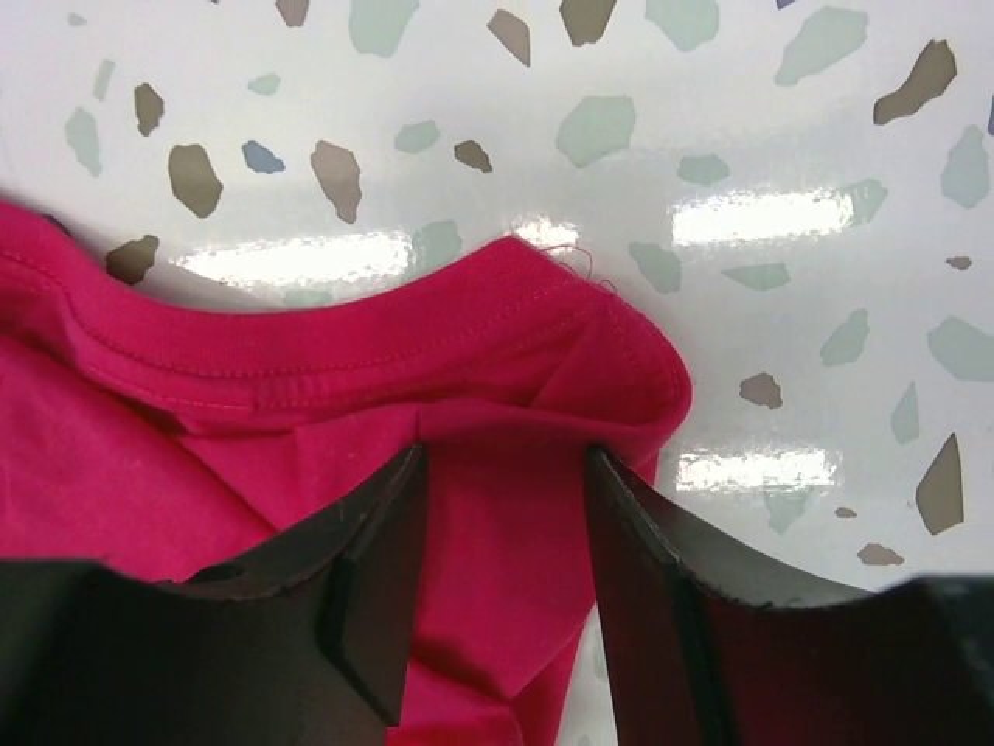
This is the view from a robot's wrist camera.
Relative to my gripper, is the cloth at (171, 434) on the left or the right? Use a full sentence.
In the photo, the cloth is found to the left of the gripper.
